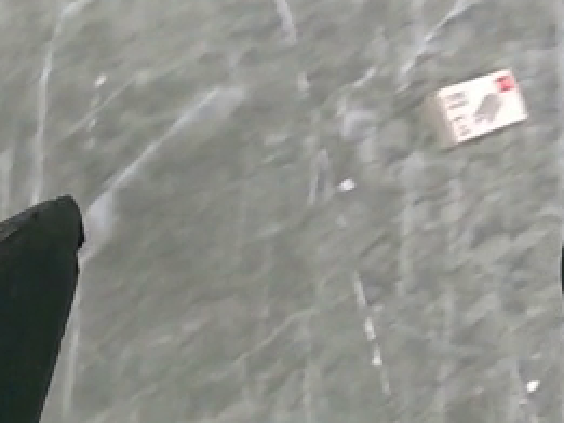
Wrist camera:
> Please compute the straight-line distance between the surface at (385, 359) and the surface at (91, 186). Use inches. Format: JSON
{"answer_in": 6.2}
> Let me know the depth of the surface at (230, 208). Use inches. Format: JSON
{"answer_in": 15.5}
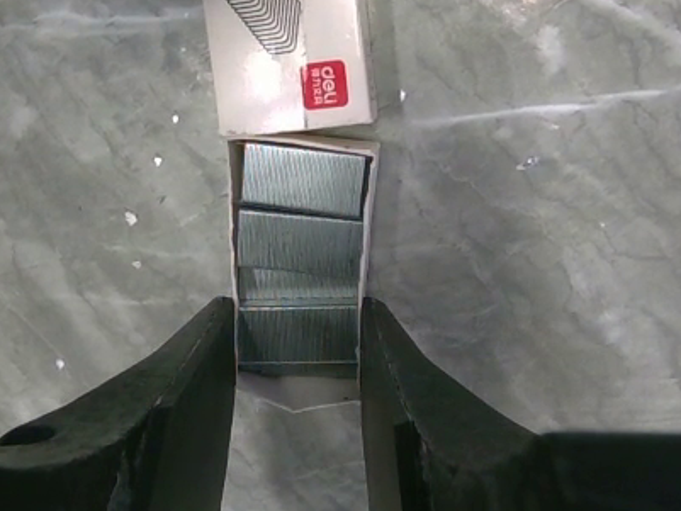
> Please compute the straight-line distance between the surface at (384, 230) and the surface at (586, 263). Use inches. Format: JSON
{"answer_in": 1.7}
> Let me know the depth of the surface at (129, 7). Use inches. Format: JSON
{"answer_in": 5.6}
